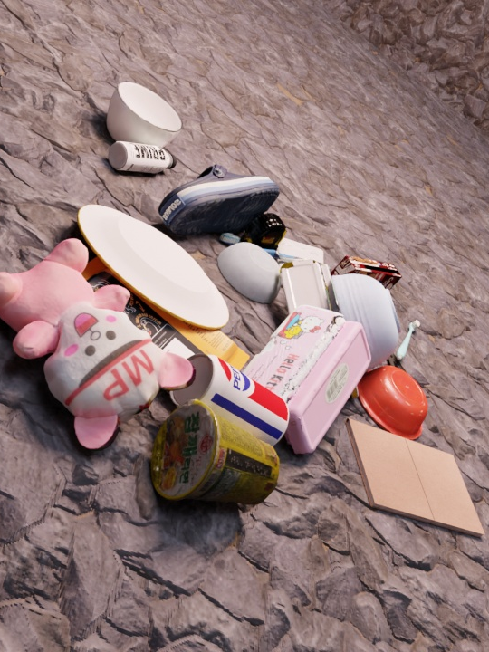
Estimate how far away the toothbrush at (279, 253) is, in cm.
129.0
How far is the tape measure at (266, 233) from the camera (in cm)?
130.3
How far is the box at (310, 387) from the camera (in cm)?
107.0
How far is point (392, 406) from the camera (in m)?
1.209
